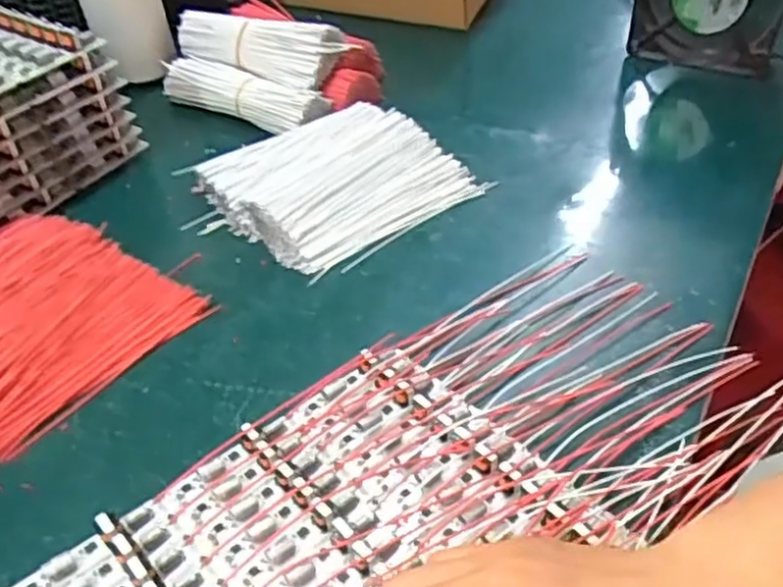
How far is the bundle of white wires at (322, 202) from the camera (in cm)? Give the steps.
Edge pixels: (212, 225), (429, 135)
Actual size ≈ 16.5 cm
Apparent size = √((429 − 212)² + (225 − 135)²) = 235 px
Focal length ≈ 700 px
Depth = focal length × actual size / apparent size = 700 × 16.5 / 235 = 49.1 cm
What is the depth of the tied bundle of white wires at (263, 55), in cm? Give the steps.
Edge pixels: (177, 32), (347, 50)
Actual size ≈ 13.7 cm
Apparent size = √((347 − 177)² + (50 − 32)²) = 171 px
Depth = focal length × actual size / apparent size = 700 × 13.7 / 171 = 56.1 cm
